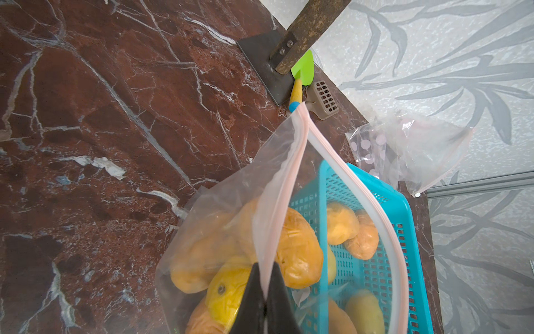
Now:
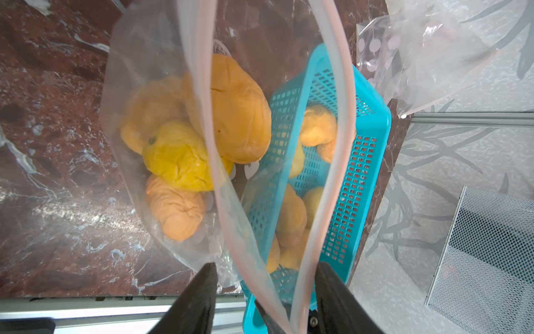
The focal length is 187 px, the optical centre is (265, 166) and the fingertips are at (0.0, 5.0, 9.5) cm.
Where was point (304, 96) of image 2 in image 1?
[323, 201]
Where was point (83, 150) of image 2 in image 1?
[122, 290]
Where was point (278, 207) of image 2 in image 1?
[326, 330]
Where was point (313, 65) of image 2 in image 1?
[324, 174]
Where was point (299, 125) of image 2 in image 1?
[325, 228]
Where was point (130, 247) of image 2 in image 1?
out of view
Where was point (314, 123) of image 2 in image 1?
[335, 220]
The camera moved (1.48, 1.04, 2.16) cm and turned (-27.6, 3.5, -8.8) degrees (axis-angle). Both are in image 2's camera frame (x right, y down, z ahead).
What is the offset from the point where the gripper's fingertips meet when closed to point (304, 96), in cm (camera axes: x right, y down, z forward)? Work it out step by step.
In image 1: (323, 201)
Lens distortion: small, but non-square pixels can throw off triangulation
Estimated depth ≈ 20.8 cm
Right of the camera ≈ 4.3 cm
Down from the camera ≈ -7.2 cm
From the fingertips = (right, down, depth) - fingertips = (4.3, -7.2, 20.8) - (0.0, 5.0, 9.5) = (4.3, -12.2, 11.3) cm
If I closed now, would that point be between the fingertips? no
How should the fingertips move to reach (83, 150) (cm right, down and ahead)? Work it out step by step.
In image 1: (122, 290)
Lens distortion: small
Without the rotation = (122, 290) rotated by (27.6, -3.5, 8.8) degrees = (117, 168)
Shift in x = 117 - 83 = 34 px
Pixels from centre = 117 - 265 = -148 px
Depth = (focal length * move right - pixels from centre * move ahead) / shift = (187 * 1.48 - (-148) * 2.16) / 34 = (276.76 - (-319.68)) / 34 = 596.44 / 34 = 17.5 cm
Right of the camera = (x - centre x) * depth / focal length = (83 - 265) * 17.5 / 187 = -17.0 cm
Down from the camera = (y - centre y) * depth / focal length = (150 - 166) * 17.5 / 187 = -1.5 cm
From the fingertips = (right, down, depth) - fingertips = (-17.0, -1.5, 17.5) - (0.0, 5.0, 9.5) = (-17.0, -6.5, 8.0) cm
If I closed now, would that point be between the fingertips? no
